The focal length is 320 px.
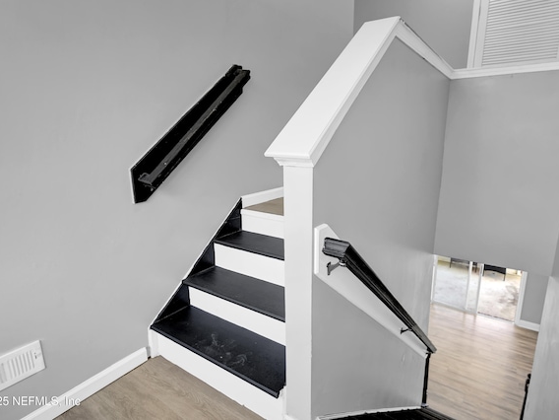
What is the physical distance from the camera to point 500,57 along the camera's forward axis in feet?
11.5

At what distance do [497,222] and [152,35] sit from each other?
2768 millimetres

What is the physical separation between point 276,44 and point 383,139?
4.36 ft

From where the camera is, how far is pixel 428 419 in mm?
2142

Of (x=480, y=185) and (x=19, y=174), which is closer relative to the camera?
(x=19, y=174)

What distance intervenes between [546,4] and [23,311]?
4855 millimetres

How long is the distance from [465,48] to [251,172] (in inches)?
126

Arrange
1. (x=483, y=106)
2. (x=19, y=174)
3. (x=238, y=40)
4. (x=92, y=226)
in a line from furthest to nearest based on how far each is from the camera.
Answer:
(x=483, y=106)
(x=238, y=40)
(x=92, y=226)
(x=19, y=174)

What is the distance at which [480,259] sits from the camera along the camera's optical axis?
2698 mm

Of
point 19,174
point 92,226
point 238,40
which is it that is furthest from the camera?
point 238,40

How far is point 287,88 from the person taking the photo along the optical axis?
254 centimetres

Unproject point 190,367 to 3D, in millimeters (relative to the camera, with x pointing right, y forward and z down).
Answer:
(-452, 1653, 801)

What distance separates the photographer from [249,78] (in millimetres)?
2145

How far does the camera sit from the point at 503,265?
2.65 meters

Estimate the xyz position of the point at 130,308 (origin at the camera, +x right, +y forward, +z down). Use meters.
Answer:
(-0.77, 1.68, 0.50)

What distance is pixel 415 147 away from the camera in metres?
1.96

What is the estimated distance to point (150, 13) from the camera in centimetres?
159

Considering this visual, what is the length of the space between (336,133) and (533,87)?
6.83 ft

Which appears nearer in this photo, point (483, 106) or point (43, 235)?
point (43, 235)

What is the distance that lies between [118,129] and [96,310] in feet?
2.81

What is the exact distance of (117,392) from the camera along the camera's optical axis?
155 cm

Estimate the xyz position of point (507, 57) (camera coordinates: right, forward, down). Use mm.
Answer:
(2510, 3469, -1673)

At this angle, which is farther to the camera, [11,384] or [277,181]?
[277,181]
